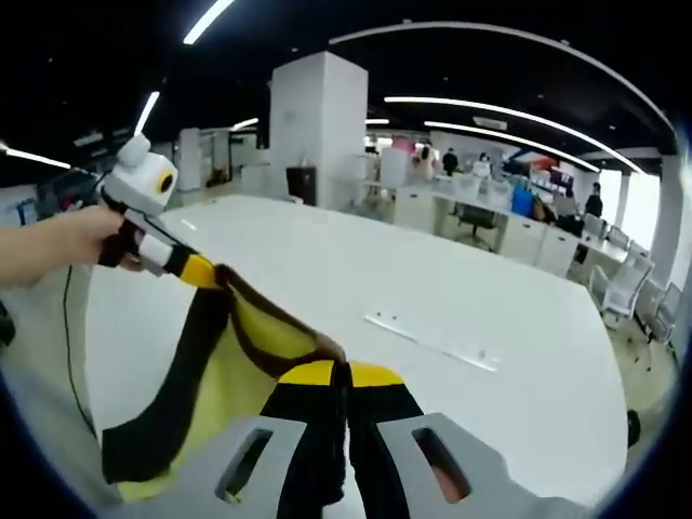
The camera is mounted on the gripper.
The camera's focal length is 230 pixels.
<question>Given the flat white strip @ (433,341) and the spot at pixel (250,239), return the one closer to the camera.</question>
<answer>The flat white strip @ (433,341)</answer>
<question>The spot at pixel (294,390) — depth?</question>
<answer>8.1 centimeters</answer>
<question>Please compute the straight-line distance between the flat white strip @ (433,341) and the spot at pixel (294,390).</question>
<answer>38.1 centimeters</answer>
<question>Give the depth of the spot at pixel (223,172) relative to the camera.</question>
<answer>569.8 centimeters</answer>
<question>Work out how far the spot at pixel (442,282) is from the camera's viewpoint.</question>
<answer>58.6 centimeters</answer>
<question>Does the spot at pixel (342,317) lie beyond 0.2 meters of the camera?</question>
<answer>Yes</answer>
